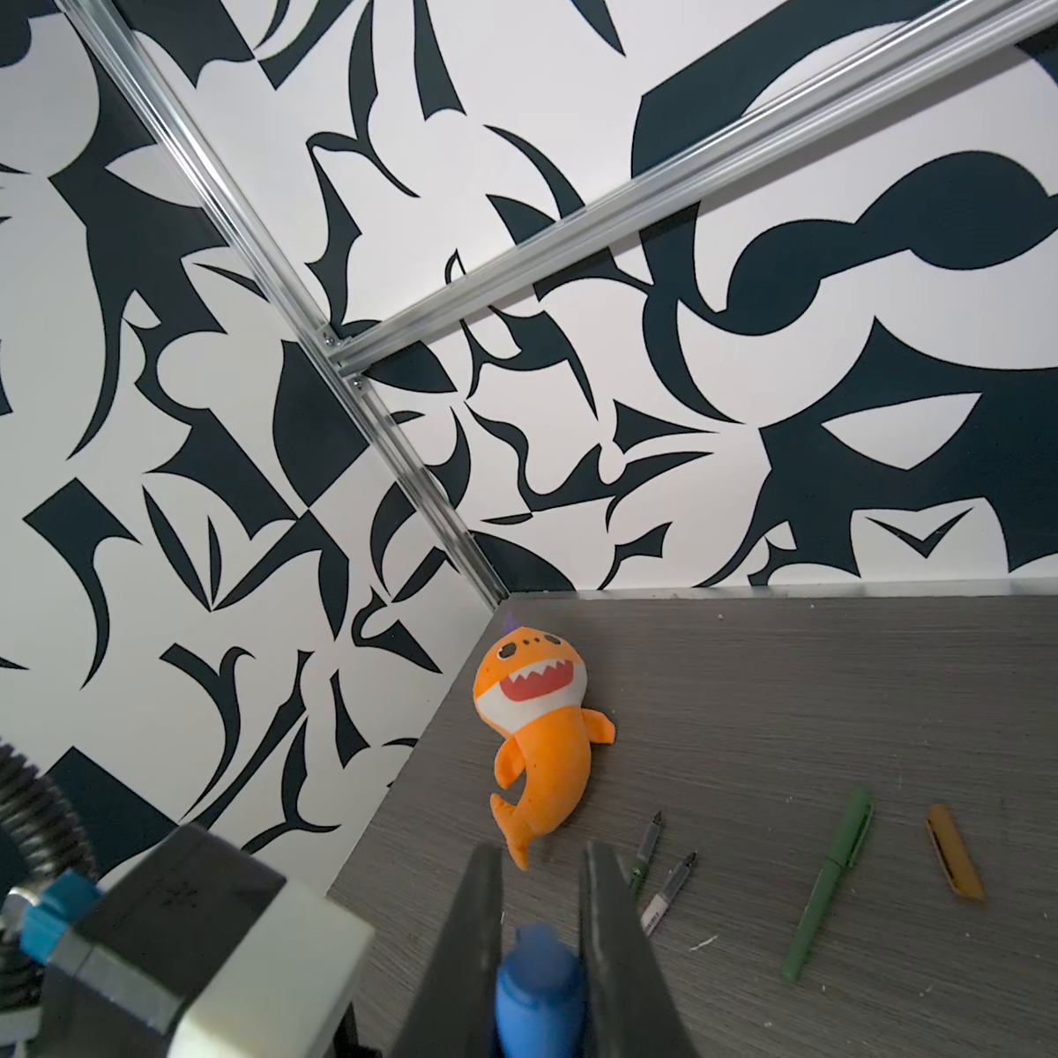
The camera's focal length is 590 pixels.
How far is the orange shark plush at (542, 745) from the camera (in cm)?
61.0
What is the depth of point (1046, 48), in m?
0.341
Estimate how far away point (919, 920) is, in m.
0.387
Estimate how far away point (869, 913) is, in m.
0.403
